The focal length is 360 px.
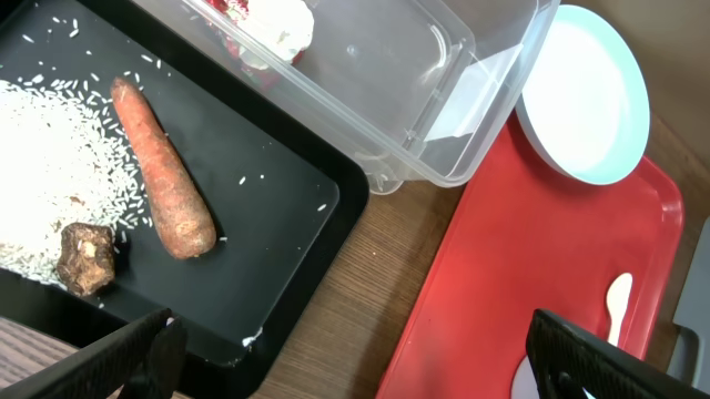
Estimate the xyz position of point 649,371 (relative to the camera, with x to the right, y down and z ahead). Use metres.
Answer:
(0.051, 0.030, 0.062)

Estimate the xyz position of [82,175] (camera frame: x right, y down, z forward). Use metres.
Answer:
(-0.181, -0.017, 0.237)

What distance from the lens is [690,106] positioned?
42.4 cm

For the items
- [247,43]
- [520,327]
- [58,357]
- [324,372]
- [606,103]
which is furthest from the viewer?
[606,103]

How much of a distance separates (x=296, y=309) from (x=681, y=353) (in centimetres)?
49.1

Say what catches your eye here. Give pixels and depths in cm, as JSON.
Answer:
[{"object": "carrot", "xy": [161, 182], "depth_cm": 22.8}, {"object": "black tray", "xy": [277, 276], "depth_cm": 28.1}]

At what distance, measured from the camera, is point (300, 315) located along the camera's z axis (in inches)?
9.90

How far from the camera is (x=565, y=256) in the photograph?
1.267 feet

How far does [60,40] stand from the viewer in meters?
0.24

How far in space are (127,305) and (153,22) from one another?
0.19m

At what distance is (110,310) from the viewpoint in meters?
0.24

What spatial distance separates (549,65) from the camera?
37.4cm

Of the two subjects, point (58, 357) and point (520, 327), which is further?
point (520, 327)

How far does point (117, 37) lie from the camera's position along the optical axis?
0.25 metres

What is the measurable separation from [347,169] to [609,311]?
34.9cm

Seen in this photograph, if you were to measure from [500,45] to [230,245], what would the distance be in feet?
0.84

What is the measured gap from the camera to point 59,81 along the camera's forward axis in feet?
0.77

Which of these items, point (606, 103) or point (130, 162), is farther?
point (606, 103)
